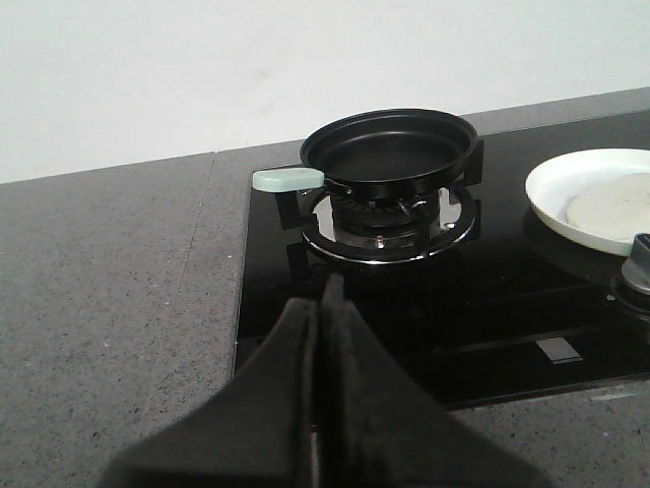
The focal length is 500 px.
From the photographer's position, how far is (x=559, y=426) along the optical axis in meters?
0.30

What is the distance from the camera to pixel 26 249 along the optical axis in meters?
0.57

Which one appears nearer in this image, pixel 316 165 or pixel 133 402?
pixel 133 402

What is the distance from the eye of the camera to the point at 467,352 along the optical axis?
0.35 meters

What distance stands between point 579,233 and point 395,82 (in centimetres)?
39.5

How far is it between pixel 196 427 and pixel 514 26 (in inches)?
30.07

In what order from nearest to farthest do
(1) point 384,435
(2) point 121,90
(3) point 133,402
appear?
(1) point 384,435 < (3) point 133,402 < (2) point 121,90

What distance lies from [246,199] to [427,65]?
0.33 metres

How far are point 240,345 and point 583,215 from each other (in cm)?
32.7

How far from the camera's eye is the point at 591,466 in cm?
27.7

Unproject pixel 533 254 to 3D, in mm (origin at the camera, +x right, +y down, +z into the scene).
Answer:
(181, 29, 437)

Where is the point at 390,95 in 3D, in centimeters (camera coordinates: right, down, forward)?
(9.6, -18.8, 74.1)

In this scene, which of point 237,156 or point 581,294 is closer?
point 581,294

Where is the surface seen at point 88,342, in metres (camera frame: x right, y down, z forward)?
(-0.198, 0.101, 0.420)

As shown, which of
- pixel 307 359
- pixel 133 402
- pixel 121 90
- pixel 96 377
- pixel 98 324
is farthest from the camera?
pixel 121 90

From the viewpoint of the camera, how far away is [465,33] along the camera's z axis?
0.70 m

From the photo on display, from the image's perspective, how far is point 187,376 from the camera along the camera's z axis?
0.37 m

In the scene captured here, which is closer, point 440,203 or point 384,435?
point 384,435

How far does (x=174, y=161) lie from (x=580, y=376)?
2.011 ft

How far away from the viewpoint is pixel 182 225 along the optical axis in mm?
576

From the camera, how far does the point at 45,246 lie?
573 mm

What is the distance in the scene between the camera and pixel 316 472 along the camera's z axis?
0.271ft

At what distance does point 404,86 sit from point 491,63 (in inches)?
5.04
